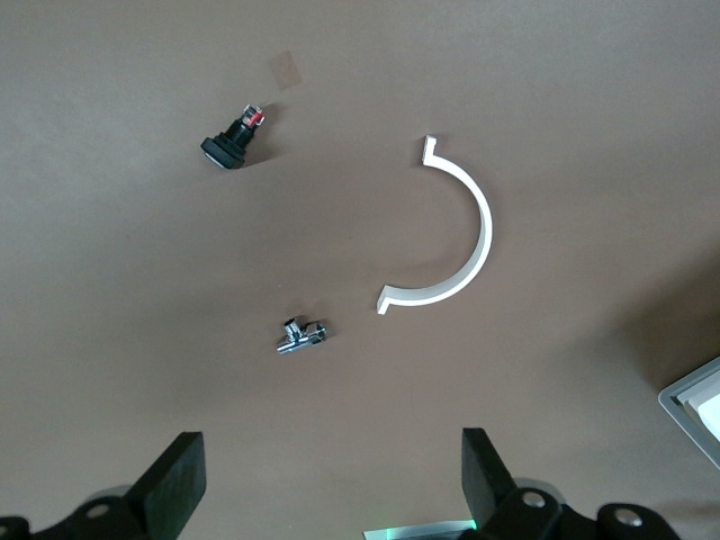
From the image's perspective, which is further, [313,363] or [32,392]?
[32,392]

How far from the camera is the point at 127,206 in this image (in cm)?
46.8

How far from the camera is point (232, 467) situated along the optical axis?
0.621 meters

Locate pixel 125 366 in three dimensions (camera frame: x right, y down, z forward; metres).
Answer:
(-0.305, 0.117, 0.555)

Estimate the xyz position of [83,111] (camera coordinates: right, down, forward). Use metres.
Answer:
(-0.278, -0.162, 0.429)

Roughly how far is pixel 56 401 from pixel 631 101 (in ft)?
2.509

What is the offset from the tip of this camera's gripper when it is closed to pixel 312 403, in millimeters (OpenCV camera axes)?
(-56, 104, 401)

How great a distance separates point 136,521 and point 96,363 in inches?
21.38

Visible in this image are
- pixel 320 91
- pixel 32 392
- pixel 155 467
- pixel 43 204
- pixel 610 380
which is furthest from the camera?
pixel 32 392

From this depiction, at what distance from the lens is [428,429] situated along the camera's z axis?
0.574 m

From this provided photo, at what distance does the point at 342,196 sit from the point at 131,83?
0.230 meters

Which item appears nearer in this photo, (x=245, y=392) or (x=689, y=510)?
(x=245, y=392)

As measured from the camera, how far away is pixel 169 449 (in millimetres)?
135

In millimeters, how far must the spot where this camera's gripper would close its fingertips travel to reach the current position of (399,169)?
324

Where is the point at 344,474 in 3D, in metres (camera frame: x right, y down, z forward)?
(-0.027, 0.282, 0.616)

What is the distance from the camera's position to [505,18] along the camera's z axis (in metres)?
0.379

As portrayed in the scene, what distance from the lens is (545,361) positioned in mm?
521

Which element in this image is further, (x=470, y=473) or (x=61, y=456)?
(x=61, y=456)

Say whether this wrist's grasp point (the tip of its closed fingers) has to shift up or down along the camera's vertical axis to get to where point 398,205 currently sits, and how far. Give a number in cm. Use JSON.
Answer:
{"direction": "up", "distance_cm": 13.4}

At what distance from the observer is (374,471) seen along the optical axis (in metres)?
0.611

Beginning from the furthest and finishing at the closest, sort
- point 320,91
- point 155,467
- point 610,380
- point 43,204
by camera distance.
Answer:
point 610,380
point 43,204
point 320,91
point 155,467

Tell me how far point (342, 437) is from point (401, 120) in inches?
16.09

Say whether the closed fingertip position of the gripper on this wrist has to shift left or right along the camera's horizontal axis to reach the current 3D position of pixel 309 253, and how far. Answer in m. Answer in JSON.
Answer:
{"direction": "left", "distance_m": 0.048}

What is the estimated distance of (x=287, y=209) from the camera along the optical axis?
461 millimetres

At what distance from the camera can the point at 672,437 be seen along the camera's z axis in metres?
0.558

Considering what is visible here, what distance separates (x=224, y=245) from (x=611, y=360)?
0.470 m

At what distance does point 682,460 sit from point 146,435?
726 millimetres
